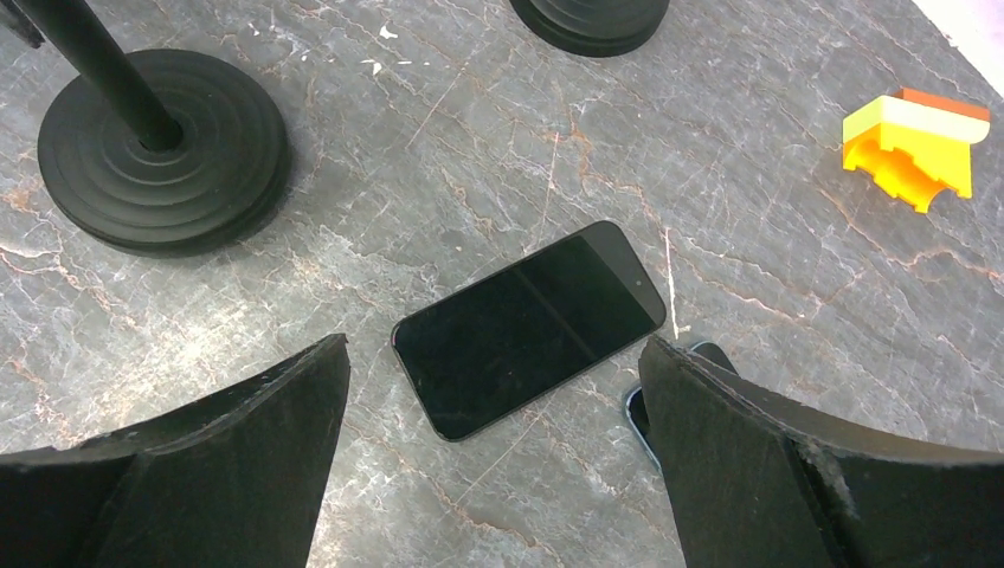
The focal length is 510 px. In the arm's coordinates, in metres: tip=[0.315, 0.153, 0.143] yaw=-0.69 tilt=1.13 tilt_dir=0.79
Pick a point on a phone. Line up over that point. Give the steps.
Phone: pixel (503, 340)
Where the gripper would land: (454, 372)
Gap right in the image ≈ 0.026 m
Gap up in the image ≈ 0.017 m
Image right, in the arm's axes = (cos(yaw), sin(yaw)) = (cos(-0.69), sin(-0.69)) = (0.771, -0.637)
Image up, in the arm's axes = (-sin(yaw), cos(yaw)) = (0.637, 0.771)
Move = gap right × image right + gap up × image up = 0.026 × (0.771, -0.637) + 0.017 × (0.637, 0.771) = (0.031, -0.003) m
Goal = tip + move = (0.315, 0.153) + (0.031, -0.003) = (0.346, 0.150) m
Distance to move = √(0.031² + (-0.003)²) = 0.031 m
Lined up before the move (within 0.02 m)? 0.031 ≥ 0.02, so no
